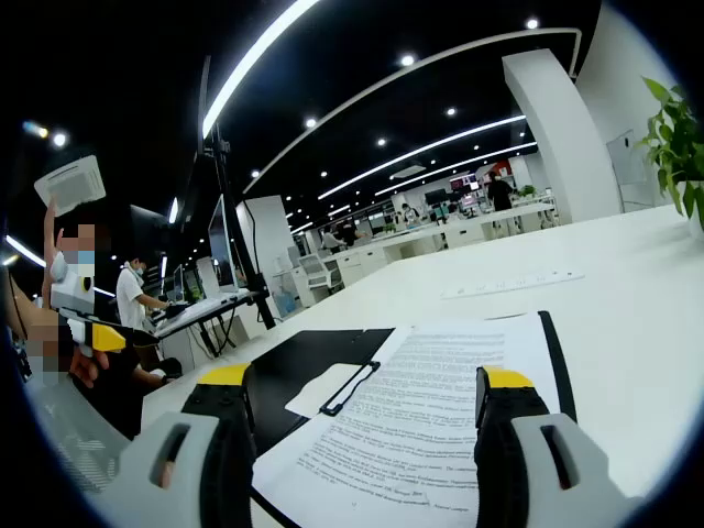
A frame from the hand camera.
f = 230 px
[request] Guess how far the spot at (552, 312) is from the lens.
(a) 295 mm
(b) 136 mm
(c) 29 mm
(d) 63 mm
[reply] (a)
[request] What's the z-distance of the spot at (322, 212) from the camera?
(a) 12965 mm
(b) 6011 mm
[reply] (b)
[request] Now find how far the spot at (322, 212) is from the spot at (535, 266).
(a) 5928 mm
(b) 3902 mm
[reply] (a)
